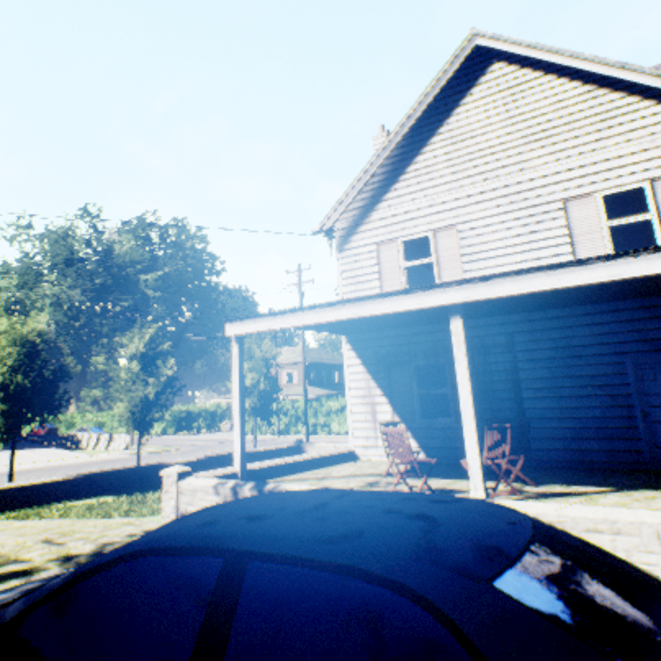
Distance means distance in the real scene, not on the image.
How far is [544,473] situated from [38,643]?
436 inches

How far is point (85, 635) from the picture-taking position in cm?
226

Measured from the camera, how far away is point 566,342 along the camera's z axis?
504 inches

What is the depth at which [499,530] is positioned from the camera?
233 centimetres

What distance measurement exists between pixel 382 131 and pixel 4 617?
70.2 ft

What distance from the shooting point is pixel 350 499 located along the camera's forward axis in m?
2.75

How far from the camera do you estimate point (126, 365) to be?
81.7 ft

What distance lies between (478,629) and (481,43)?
50.2 feet

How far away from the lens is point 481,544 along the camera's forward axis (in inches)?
84.8

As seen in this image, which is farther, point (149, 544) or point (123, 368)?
point (123, 368)

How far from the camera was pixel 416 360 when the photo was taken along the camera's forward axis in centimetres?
1469

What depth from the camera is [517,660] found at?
5.66 ft

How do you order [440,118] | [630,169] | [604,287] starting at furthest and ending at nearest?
[440,118]
[630,169]
[604,287]

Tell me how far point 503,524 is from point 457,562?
532 millimetres

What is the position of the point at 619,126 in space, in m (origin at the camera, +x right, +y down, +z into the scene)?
(6.69, -4.82, 12.40)

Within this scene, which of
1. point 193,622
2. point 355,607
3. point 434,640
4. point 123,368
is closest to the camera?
point 434,640

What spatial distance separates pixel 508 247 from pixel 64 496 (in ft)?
56.5

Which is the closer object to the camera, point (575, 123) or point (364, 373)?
point (575, 123)

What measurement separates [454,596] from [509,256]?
12.7 metres

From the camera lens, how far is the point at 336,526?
230 cm

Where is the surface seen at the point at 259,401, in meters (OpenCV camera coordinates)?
(-4.47, 4.13, 32.41)

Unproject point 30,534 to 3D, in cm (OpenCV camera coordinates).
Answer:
(-573, 380, 1001)

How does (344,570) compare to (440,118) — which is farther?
(440,118)
